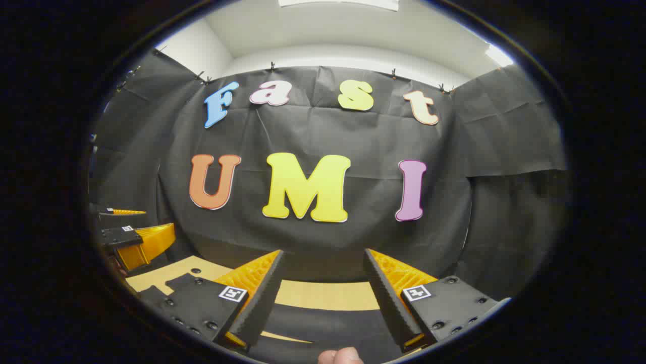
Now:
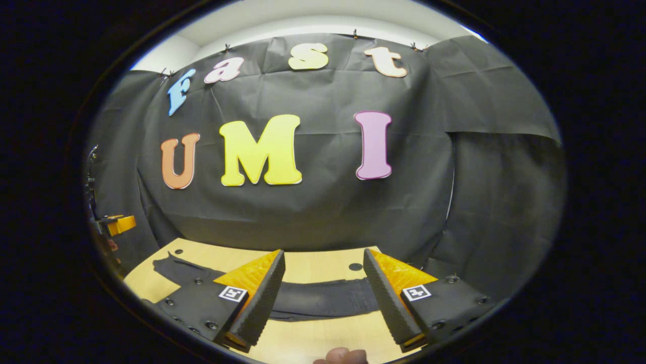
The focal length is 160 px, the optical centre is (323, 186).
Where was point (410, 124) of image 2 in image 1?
[439, 170]
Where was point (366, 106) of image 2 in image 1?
[406, 154]
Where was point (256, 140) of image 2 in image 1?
[306, 177]
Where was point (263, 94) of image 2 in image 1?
[314, 129]
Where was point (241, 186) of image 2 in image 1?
[284, 219]
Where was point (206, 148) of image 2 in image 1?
[248, 173]
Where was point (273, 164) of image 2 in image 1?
[322, 202]
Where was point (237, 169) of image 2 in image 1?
[283, 202]
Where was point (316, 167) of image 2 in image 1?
[361, 208]
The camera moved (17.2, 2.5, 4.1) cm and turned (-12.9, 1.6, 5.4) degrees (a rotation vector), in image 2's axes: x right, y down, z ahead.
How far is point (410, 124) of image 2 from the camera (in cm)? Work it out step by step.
Match in image 1: (439, 170)
Lens distortion: too large to triangulate
Depth by eye ≈ 62.0 cm
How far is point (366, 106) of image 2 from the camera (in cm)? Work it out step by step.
Match in image 1: (406, 154)
Lens distortion: too large to triangulate
Depth by eye ≈ 60.0 cm
